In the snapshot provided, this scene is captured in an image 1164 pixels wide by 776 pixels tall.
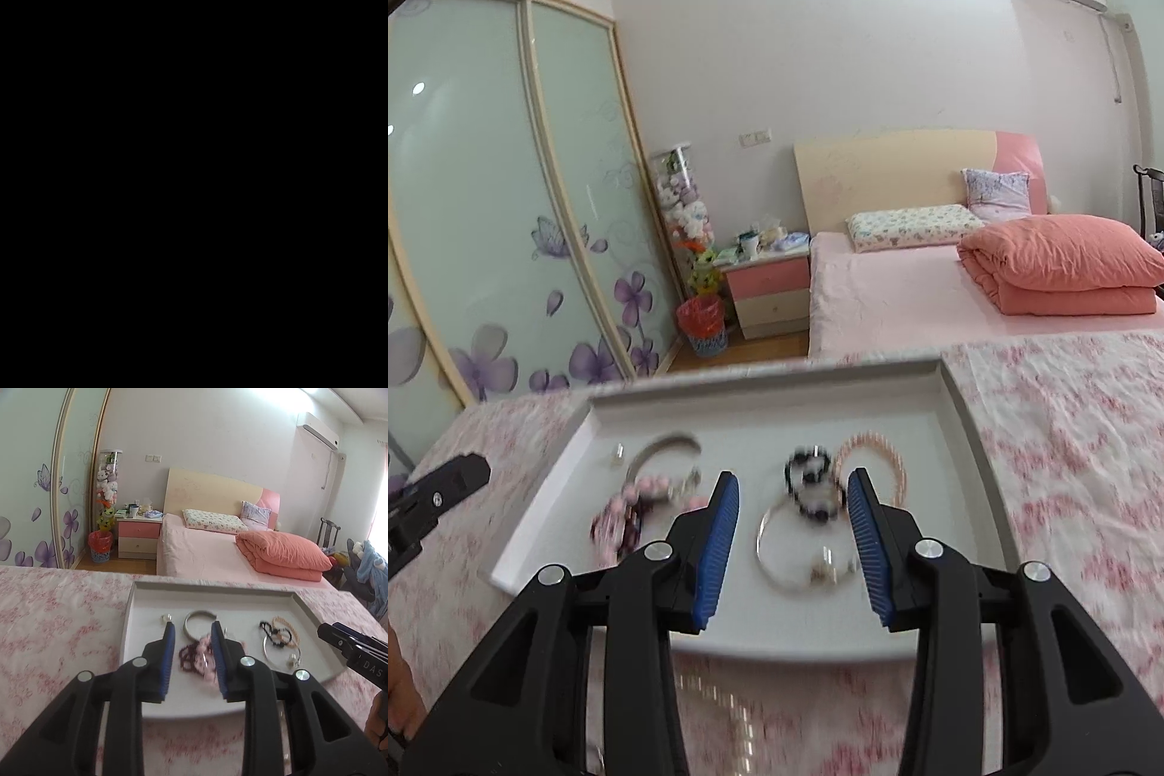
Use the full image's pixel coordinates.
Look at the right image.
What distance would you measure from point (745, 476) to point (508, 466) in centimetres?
29.0

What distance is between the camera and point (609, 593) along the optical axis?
6.7cm

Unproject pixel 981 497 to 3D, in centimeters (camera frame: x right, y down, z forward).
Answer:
(11.3, 6.1, 17.4)

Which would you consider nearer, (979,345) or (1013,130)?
(979,345)

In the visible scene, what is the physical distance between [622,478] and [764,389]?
13.7cm

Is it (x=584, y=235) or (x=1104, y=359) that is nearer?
(x=1104, y=359)

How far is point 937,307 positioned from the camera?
1027mm

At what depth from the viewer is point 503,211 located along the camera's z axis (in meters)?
0.912

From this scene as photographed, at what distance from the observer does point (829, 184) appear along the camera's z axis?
1756mm

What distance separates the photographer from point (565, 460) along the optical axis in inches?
11.25

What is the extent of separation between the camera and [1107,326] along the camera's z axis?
0.742 metres

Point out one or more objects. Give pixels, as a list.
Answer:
- silver bangle [771, 564]

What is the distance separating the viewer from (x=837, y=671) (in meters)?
0.130

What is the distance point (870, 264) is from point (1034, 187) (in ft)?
4.210

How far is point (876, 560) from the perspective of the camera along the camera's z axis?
0.079 metres

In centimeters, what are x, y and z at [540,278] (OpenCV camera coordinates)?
(-88.4, -40.2, 112.6)

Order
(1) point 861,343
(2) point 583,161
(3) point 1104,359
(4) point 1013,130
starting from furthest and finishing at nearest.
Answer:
(4) point 1013,130
(2) point 583,161
(1) point 861,343
(3) point 1104,359

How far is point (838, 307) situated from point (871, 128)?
1280 millimetres
